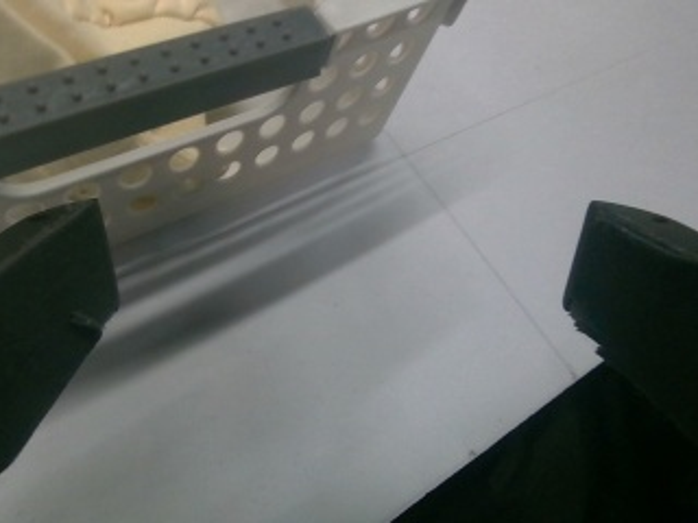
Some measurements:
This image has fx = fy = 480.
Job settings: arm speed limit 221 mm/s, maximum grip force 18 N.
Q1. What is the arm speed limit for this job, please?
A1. 221 mm/s

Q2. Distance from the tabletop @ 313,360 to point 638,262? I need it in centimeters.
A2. 10.0 cm

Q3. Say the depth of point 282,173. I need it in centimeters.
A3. The camera is 17.4 cm from point 282,173.

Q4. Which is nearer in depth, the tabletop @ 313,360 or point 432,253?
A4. I'd say the tabletop @ 313,360.

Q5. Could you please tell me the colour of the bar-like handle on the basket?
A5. The handle is grey.

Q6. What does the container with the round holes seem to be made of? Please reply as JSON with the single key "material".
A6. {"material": "plastic"}

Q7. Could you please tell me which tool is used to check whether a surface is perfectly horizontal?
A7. A spirit level

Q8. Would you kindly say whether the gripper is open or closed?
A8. The gripper is open, with a wide gap between its two fingers.

